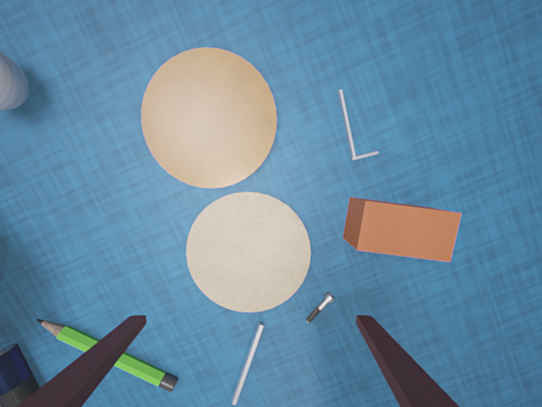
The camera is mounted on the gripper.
Input: Report the depth value at the battery at pixel [15, 377].
Output: approx. 0.18 m
Input: If I'm looking through this camera, how far away is the hex key at pixel [349, 133]?
Output: approx. 0.17 m
Input: I'm wondering how far pixel [35, 199] is from the battery at pixel [15, 377].
Output: approx. 0.14 m
Input: So how far away from us is pixel [35, 199] in this picture?
Output: approx. 0.18 m
